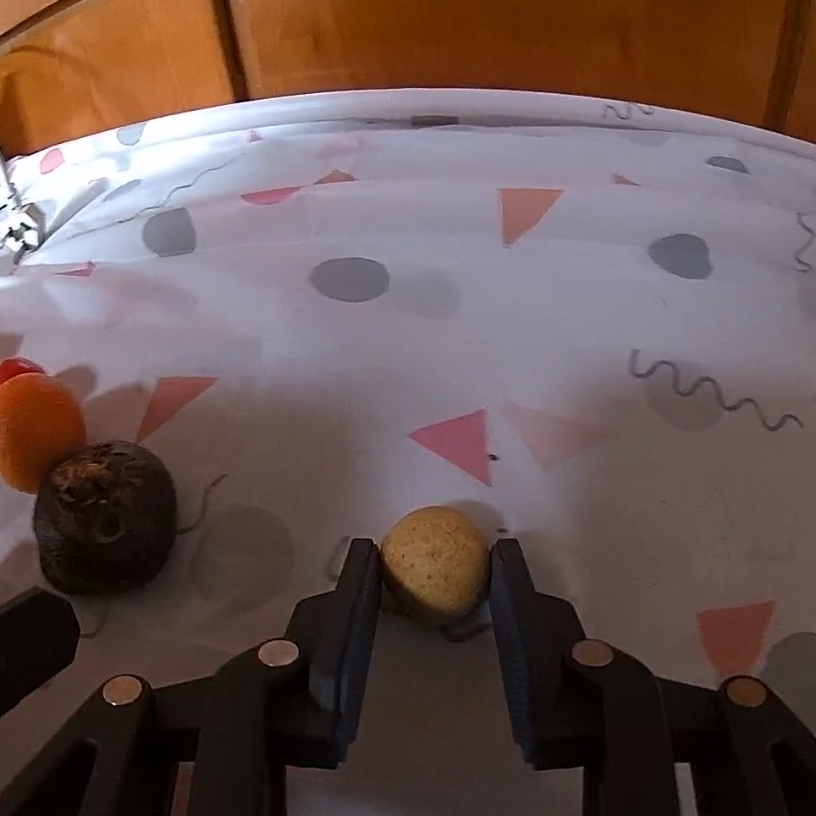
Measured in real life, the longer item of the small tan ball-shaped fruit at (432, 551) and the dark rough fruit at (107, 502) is the dark rough fruit.
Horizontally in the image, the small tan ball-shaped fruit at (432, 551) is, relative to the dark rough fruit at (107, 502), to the right.
